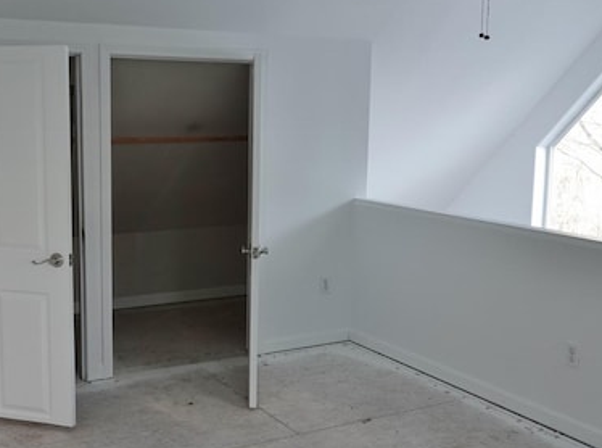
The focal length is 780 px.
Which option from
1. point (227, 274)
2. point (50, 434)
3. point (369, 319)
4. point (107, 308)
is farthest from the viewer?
point (227, 274)

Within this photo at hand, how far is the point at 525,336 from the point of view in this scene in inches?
172

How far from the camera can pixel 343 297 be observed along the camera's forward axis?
18.6 ft

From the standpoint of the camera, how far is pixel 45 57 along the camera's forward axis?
150 inches

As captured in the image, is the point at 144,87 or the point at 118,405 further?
the point at 144,87

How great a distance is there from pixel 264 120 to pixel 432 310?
1635 mm

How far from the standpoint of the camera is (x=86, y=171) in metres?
4.49

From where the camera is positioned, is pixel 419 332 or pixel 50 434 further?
pixel 419 332

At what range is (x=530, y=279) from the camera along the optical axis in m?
4.32

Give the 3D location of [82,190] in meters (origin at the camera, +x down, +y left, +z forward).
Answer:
(-0.19, 1.29, 4.51)

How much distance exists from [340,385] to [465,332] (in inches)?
32.3

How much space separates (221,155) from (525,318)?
281 cm

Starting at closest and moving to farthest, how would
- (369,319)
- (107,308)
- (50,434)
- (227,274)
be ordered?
1. (50,434)
2. (107,308)
3. (369,319)
4. (227,274)

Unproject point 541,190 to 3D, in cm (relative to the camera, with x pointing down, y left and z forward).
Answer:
(-30, -216, 717)

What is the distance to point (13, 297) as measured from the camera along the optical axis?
3989mm

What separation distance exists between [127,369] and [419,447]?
197cm

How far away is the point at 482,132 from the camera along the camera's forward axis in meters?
6.83

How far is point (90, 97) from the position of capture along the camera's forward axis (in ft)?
14.5

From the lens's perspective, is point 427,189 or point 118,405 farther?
point 427,189

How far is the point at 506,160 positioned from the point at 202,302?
3061 millimetres

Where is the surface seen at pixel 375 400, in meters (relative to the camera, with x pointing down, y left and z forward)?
(1.02, -0.43, 4.58)

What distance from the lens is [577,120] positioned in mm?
6826

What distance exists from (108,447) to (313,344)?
2036 millimetres
